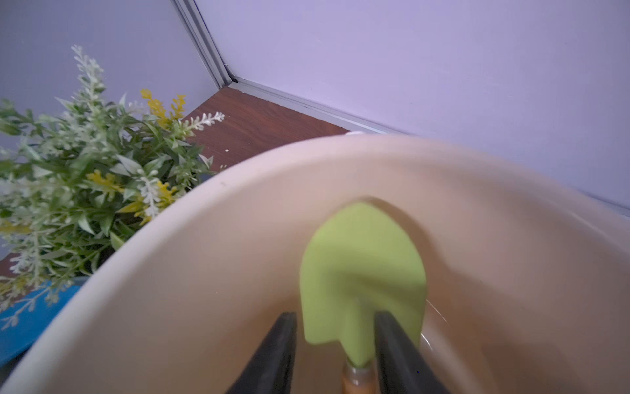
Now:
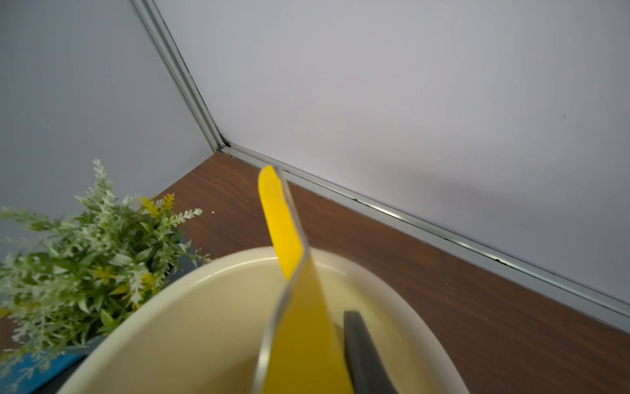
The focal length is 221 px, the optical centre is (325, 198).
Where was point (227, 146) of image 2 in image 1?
[235, 82]
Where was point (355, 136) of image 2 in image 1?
[405, 38]
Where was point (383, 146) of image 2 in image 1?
[442, 49]
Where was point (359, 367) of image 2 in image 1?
on the gripper
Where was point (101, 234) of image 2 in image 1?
[93, 128]
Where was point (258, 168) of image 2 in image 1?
[272, 104]
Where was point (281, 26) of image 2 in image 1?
out of view
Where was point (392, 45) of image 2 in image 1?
out of view
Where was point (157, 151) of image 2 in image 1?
[156, 81]
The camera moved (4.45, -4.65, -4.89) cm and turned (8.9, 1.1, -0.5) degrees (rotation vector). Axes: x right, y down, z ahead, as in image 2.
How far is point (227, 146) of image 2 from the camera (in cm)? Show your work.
Same point in image 1: (235, 82)
Lens distortion: small, but non-square pixels can throw off triangulation
Depth ≈ 60.3 cm
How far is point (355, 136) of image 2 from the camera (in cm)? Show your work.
Same point in image 1: (405, 38)
Lens distortion: small, but non-square pixels can throw off triangulation
Depth ≈ 34.0 cm
